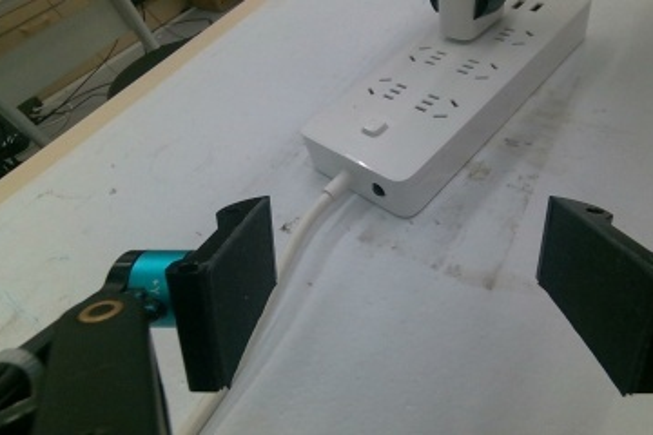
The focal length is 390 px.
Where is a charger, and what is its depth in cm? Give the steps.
Position in the image: (468, 17)
Edges: (441, 20), (496, 20)
Size in the image = 496 - 441 = 55 px
Real size ≈ 3.9 cm
Distance from the camera = focal length · real size / size in the image = 390 · 3.9 / 55 = 27.7 cm
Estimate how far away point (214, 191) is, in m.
0.266
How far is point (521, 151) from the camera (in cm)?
23.5
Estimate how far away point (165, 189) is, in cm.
27.8
